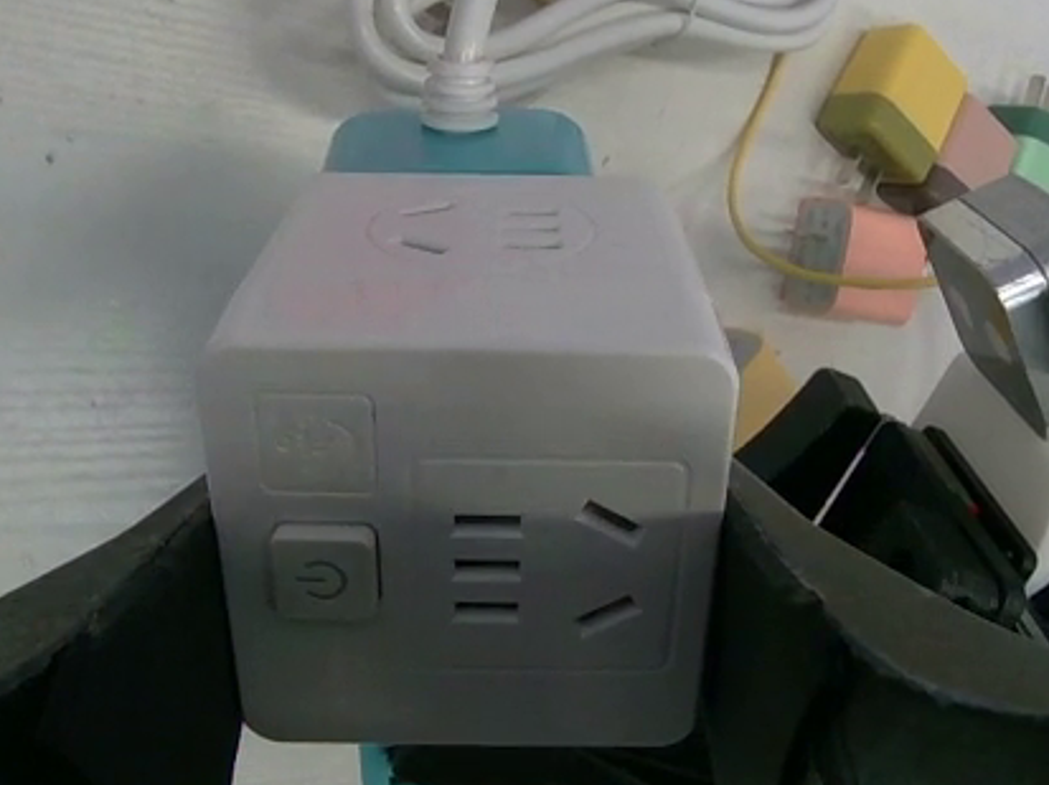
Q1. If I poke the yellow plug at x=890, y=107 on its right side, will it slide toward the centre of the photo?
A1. Yes

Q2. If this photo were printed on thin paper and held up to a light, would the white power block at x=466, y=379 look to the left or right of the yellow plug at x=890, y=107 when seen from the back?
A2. Right

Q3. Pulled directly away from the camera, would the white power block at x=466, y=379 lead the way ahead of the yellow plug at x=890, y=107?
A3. No

